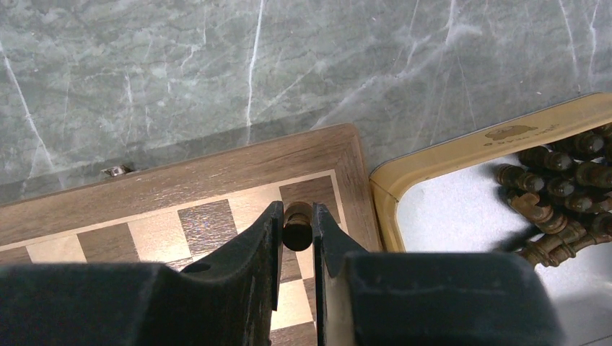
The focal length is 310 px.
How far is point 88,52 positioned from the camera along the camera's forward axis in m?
0.189

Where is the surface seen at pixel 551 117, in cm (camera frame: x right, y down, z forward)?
(14.3, -3.2, 18.5)

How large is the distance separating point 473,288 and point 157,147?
8.13 inches

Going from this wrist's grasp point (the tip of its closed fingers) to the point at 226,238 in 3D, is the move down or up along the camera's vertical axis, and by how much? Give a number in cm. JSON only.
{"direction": "down", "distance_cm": 2.1}

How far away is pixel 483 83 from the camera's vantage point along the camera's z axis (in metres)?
0.203

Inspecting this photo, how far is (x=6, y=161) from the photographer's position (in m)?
0.198

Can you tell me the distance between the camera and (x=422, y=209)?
213 millimetres

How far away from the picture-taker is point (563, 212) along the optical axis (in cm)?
20.4

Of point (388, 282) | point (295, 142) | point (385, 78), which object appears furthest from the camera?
point (385, 78)

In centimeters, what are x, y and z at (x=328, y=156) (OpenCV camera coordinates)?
(0.9, -0.9, 18.2)

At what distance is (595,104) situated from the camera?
180 millimetres

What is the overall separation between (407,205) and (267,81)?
123 millimetres

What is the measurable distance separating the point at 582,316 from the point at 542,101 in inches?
6.53

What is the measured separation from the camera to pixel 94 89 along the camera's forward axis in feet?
0.633

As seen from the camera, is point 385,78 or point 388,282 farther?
point 385,78

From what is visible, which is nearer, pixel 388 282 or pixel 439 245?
pixel 388 282

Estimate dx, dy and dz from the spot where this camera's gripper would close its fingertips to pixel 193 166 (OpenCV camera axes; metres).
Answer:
(-0.062, -0.021, 0.030)

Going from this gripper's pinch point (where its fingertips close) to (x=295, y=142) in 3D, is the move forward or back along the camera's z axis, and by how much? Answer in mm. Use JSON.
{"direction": "forward", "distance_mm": 30}

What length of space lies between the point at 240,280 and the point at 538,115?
219mm

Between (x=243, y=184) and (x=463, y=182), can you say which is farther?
(x=463, y=182)

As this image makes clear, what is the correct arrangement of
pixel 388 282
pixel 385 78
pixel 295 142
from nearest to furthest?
1. pixel 388 282
2. pixel 295 142
3. pixel 385 78

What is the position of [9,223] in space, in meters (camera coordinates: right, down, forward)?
(-0.175, 0.030, 0.180)

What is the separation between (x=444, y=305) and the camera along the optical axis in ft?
0.101

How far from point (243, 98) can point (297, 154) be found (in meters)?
0.053

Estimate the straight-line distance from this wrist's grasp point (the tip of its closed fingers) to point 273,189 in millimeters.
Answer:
39

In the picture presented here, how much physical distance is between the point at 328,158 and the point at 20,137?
195 millimetres

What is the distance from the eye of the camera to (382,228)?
184mm
